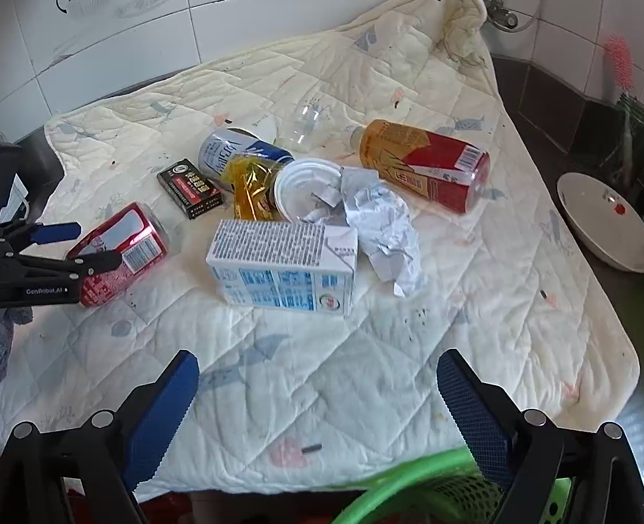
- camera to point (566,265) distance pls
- Close to 270 millimeters.
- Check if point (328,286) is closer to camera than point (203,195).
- Yes
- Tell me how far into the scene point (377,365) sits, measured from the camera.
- Somewhere near 229 millimeters.
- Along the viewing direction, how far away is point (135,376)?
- Depth: 227 millimeters.
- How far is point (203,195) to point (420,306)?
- They're about 258 millimeters apart.
